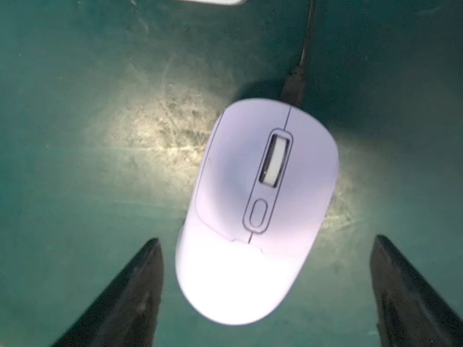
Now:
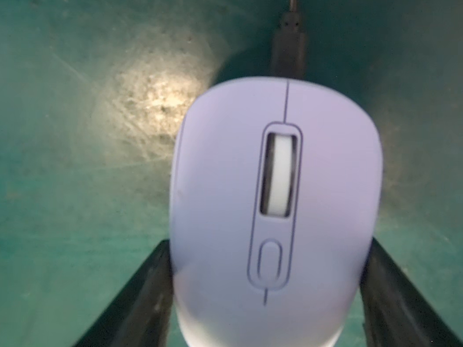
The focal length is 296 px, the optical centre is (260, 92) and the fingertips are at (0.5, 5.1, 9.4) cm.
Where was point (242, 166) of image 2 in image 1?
[252, 150]
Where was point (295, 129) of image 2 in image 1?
[289, 136]
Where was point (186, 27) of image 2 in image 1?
[220, 62]
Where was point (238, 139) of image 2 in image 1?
[253, 133]
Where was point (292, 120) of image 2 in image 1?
[289, 130]
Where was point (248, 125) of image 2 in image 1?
[261, 127]
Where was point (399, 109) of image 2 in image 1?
[350, 139]
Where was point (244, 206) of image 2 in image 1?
[250, 174]
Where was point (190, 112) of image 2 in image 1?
[225, 113]
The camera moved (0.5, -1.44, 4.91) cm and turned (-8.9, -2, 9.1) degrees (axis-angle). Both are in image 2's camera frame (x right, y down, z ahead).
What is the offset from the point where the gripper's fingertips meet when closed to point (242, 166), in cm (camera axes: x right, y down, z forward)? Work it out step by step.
Match in image 1: (252, 150)
Lens distortion: small
Without the rotation = (252, 150) rotated by (8.9, 2, -9.1) degrees = (268, 103)
Shift in y = 103 − 166 = -63 px
Pixels from centre = 103 − 92 = 11 px
Depth = (focal length × move down − pixels from centre × move ahead) ÷ shift = (296 × (-1.44) − 11 × 4.91) ÷ (-63) = (-426.24 − 54.01) ÷ (-63) = -480.25 ÷ (-63) = 7.6 cm
Right of the camera = (x − centre x) × depth ÷ focal length = (242 − 260) × 7.6 ÷ 296 = -0.5 cm
Down from the camera = (y − centre y) × depth ÷ focal length = (166 − 92) × 7.6 ÷ 296 = 1.9 cm
From the fingertips = (right, down, depth) − fingertips = (-0.5, 1.9, 7.6) − (0.5, 5.1, 9.4) = (-1.0, -3.2, -1.8) cm
Is that point where the fingertips would close? no
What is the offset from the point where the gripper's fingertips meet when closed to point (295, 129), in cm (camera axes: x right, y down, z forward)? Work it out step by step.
Match in image 1: (289, 136)
Lens distortion: small
Without the rotation = (289, 136) rotated by (8.9, 2, -9.1) degrees = (302, 84)
Shift in y = 84 − 129 = -45 px
Pixels from centre = 84 − 92 = -8 px
Depth = (focal length × move down − pixels from centre × move ahead) ÷ shift = (296 × (-1.44) − (-8) × 4.91) ÷ (-45) = (-426.24 − (-39.28)) ÷ (-45) = -386.96 ÷ (-45) = 8.6 cm
Right of the camera = (x − centre x) × depth ÷ focal length = (295 − 260) × 8.6 ÷ 296 = 1.0 cm
Down from the camera = (y − centre y) × depth ÷ focal length = (129 − 92) × 8.6 ÷ 296 = 1.1 cm
From the fingertips = (right, down, depth) − fingertips = (1.0, 1.1, 8.6) − (0.5, 5.1, 9.4) = (0.5, -4.0, -0.8) cm
Is that point where the fingertips would close? no
